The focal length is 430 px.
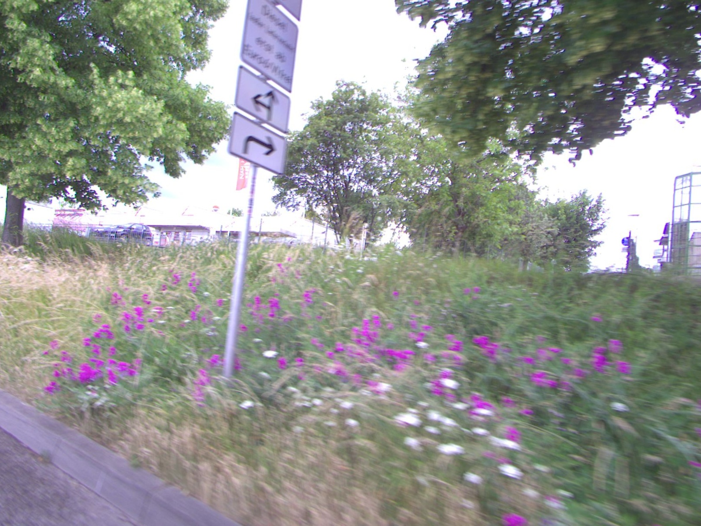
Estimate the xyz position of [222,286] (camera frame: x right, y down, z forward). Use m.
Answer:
(-2.15, 0.38, 7.24)

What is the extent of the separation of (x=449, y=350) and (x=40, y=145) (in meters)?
8.19

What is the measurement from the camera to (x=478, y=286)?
614 centimetres

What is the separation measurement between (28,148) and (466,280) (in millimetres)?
8585

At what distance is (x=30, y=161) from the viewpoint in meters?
8.30

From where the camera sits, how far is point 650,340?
4566mm

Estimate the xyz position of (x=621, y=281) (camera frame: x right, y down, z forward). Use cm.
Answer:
(371, 25, 600)

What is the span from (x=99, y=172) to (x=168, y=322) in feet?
18.3

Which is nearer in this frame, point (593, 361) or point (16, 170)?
point (593, 361)

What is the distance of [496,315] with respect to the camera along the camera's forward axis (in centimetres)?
514

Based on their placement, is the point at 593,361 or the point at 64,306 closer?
the point at 593,361

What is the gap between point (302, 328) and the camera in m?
4.27

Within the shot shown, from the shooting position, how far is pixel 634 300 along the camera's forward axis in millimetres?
5521

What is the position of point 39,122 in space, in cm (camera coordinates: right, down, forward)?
(-587, -254, 813)

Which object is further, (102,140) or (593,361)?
(102,140)

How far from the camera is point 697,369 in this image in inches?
148

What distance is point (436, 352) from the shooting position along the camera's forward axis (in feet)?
13.3

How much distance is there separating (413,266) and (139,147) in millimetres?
5534

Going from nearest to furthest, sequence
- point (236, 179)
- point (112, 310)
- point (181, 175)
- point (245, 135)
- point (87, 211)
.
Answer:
point (245, 135), point (112, 310), point (87, 211), point (181, 175), point (236, 179)

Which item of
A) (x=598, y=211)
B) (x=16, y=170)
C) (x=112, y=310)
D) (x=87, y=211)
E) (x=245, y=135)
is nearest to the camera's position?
(x=245, y=135)

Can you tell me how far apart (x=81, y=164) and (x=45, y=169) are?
2.64 feet

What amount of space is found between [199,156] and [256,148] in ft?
38.5

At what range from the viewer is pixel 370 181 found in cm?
1357
